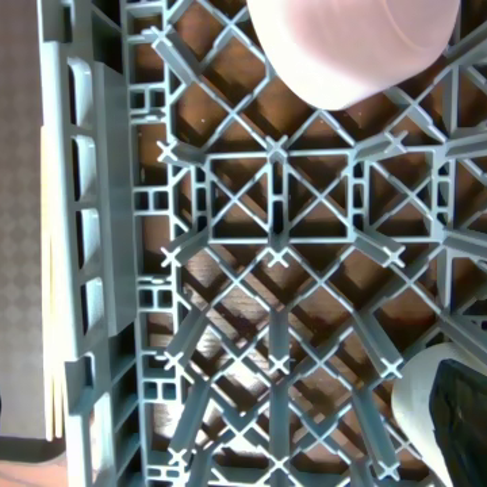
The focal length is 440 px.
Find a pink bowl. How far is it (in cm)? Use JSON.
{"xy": [352, 39], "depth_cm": 18.0}
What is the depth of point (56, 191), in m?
0.219
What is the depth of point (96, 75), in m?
0.248
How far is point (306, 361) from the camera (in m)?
0.301
